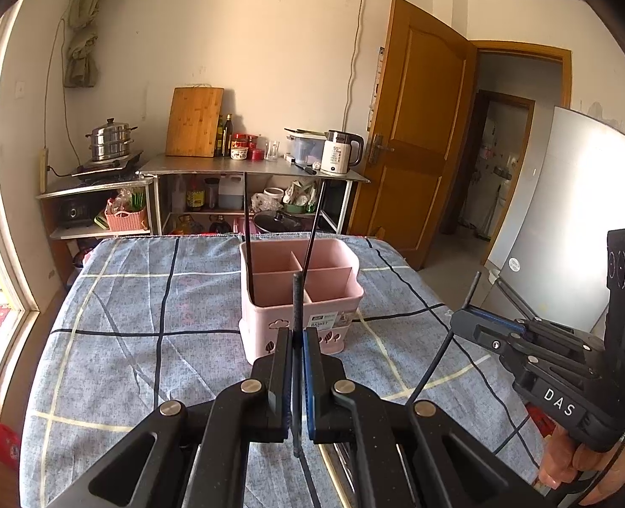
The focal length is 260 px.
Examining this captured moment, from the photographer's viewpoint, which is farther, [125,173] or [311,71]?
[311,71]

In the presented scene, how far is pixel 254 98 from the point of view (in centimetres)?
137.5

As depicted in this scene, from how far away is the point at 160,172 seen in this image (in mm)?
1017

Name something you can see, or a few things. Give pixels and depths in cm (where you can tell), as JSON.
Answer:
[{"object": "table", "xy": [132, 331], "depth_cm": 31.3}, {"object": "wooden door", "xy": [421, 140], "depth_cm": 146.5}, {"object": "kettle", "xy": [338, 152], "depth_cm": 126.8}, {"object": "black chopstick", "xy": [297, 297]}, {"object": "metal counter", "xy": [251, 169], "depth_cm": 121.1}, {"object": "pink divided basket", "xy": [259, 331], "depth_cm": 29.5}]

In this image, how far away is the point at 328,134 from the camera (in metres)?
1.27

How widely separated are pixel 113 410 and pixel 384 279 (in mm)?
554

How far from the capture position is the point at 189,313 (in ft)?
1.22

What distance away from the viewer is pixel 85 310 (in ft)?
1.02

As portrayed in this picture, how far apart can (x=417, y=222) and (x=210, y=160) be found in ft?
4.82

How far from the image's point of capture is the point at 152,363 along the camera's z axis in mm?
280

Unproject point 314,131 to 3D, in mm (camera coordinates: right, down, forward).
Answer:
(20, -816, 1596)

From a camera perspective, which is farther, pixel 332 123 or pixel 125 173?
pixel 332 123

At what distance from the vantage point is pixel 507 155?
285.0 cm

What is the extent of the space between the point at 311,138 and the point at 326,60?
2.025 feet

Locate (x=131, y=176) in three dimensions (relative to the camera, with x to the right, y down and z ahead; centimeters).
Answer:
(-86.9, -38.9, 100.1)

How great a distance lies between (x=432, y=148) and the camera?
1.52 metres

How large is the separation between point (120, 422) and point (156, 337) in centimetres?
14.6

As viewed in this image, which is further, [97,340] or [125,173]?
[125,173]
